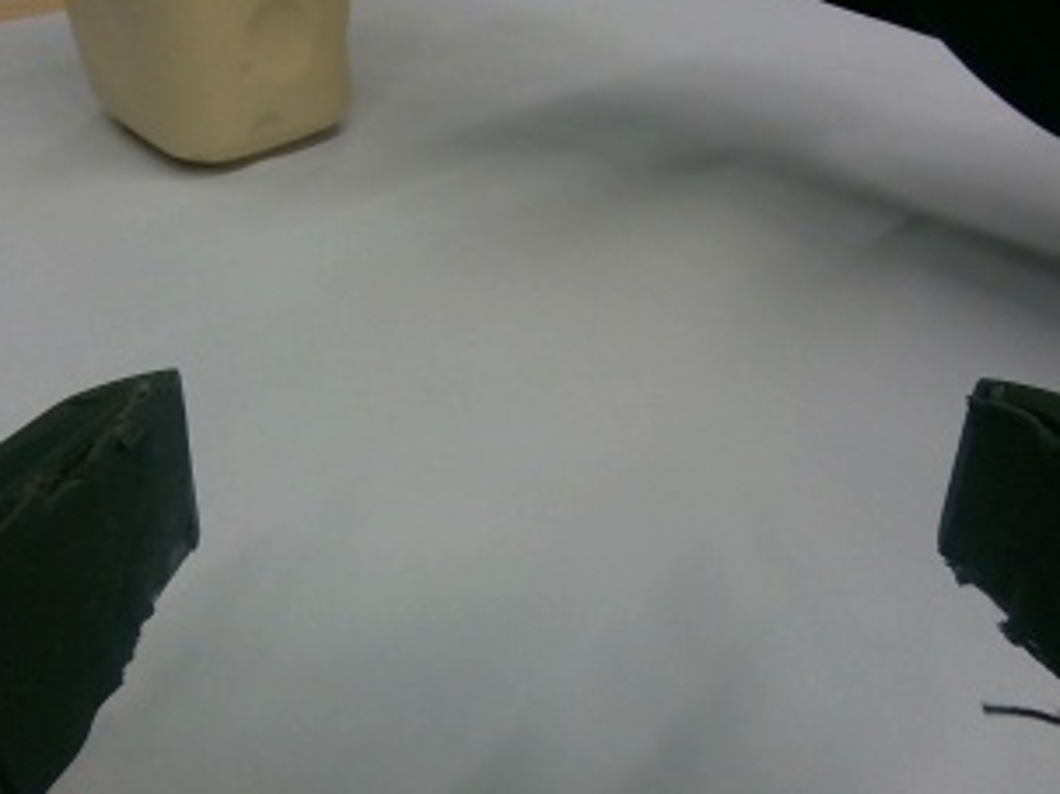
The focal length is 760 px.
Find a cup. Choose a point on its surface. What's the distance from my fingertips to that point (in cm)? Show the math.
Where the fingertips would meet: at (561, 425), depth ≈ 11.4 cm
Cup: at (218, 40), depth ≈ 25.3 cm
Forward = object depth - fingertip depth = 25.3 - 11.4 = 13.9 cm
Right of the fingertips ≈ -10.3 cm
Down from the fingertips ≈ -12.0 cm
Distance = sqrt(forward^2 + right^2 + down^2) = sqrt(13.9^2 + (-10.3)^2 + (-12.0)^2) = 21.1 cm
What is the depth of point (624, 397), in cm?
22.0
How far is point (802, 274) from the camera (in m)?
0.277
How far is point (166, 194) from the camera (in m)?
0.274
